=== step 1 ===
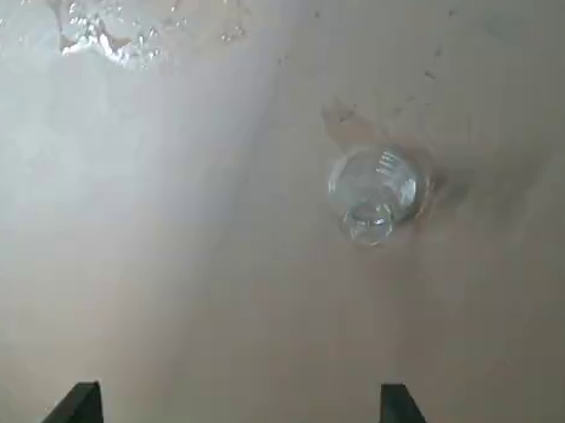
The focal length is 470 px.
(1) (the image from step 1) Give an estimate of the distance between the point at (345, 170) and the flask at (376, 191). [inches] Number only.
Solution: 1.5
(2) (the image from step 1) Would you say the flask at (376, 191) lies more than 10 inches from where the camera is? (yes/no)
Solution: yes
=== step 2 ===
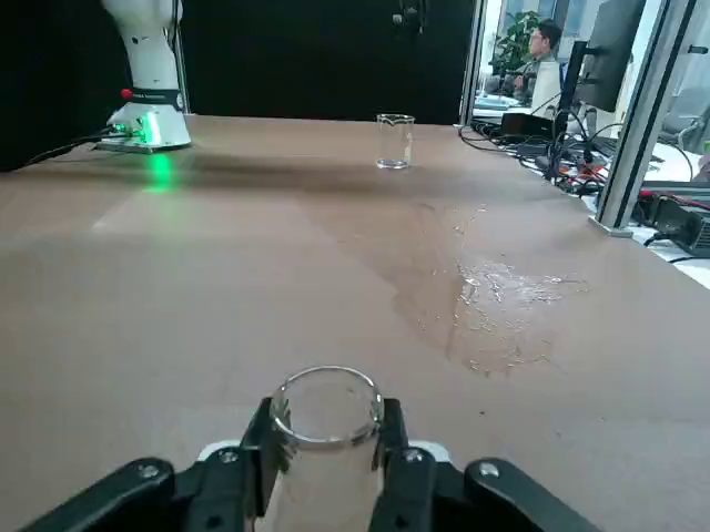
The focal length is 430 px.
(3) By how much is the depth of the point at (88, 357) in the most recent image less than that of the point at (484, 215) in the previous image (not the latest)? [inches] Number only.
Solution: 3.6
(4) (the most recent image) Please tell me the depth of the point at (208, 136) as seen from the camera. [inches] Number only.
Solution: 52.8
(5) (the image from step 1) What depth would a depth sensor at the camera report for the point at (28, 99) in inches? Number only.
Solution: 21.0
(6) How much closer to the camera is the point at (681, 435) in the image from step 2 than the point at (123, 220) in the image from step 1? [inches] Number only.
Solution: 8.7
